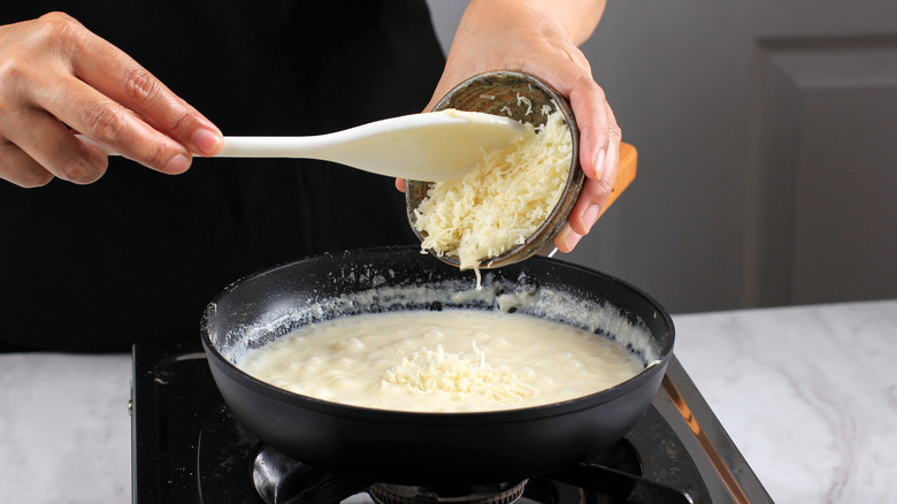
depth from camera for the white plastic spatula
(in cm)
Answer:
79.8 cm
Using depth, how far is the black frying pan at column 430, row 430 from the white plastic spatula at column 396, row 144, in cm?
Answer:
20.9 cm
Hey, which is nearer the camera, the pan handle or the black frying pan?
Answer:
The black frying pan
